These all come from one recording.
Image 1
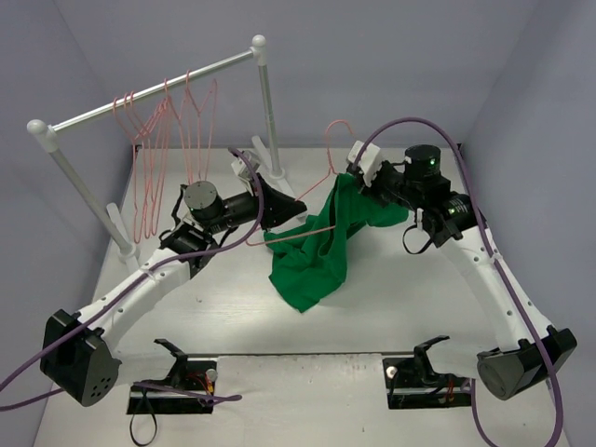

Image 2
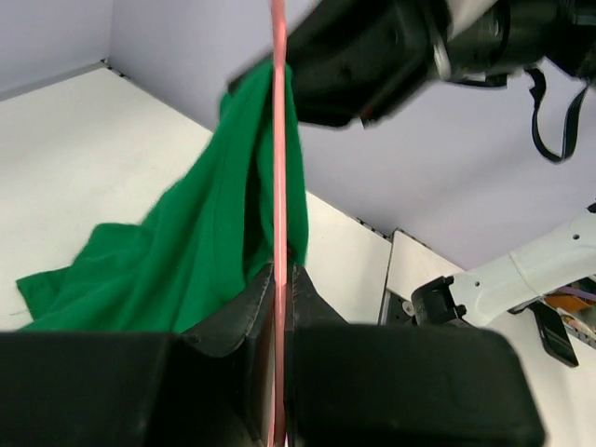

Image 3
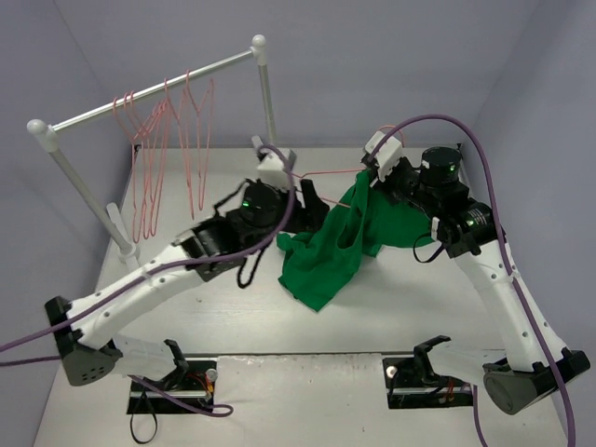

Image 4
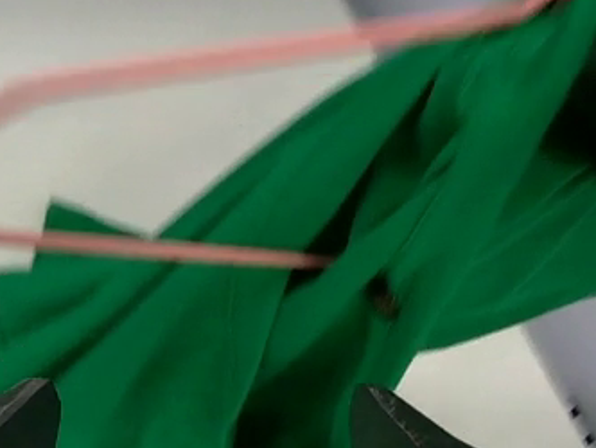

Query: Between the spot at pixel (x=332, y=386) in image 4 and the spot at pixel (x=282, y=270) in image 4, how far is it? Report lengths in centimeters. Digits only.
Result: 5.4
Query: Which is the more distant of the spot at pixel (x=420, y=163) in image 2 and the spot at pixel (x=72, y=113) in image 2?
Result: spot at pixel (x=420, y=163) in image 2
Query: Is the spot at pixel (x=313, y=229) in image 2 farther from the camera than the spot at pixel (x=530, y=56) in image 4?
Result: Yes.
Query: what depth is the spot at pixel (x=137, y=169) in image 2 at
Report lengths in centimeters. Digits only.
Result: 59.8
